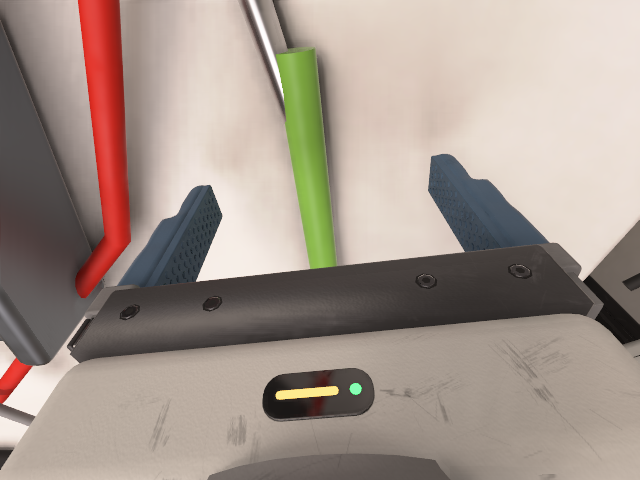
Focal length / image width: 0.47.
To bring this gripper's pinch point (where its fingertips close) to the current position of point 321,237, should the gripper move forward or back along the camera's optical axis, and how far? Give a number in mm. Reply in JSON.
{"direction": "forward", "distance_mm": 33}

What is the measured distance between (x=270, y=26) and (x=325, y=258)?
0.129 meters

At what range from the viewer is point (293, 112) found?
149 mm

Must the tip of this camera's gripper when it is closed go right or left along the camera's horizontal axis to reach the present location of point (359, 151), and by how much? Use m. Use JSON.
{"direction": "right", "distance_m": 0.023}

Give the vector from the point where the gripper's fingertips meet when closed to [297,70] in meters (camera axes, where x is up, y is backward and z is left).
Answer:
(0.048, 0.024, 0.010)

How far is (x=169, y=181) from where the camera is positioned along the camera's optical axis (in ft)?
0.626

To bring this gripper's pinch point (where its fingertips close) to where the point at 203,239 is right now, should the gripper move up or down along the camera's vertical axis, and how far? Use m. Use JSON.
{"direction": "down", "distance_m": 0.027}

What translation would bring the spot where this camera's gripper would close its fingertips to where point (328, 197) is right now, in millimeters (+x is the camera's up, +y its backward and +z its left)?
(-2, -22, -5)

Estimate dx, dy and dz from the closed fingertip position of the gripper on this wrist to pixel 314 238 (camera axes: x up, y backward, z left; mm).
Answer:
(-26, -33, 4)

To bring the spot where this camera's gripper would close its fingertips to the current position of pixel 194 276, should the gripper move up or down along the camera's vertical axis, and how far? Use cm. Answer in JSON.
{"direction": "down", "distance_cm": 4.2}

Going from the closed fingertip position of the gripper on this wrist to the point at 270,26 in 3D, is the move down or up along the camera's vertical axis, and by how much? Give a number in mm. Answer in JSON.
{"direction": "up", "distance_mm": 63}

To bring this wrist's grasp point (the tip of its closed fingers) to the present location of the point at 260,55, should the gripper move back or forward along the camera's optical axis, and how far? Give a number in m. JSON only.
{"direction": "back", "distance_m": 0.023}

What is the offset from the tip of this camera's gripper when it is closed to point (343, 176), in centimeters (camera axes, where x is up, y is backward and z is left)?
(1.2, -2.9, -1.4)

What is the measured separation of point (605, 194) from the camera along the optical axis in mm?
202

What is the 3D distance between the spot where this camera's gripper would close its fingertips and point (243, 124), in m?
0.057

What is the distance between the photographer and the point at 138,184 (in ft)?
0.629

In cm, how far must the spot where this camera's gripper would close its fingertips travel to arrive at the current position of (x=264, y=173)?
4.5

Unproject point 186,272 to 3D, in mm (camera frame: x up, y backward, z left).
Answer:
(-13, -123, 53)
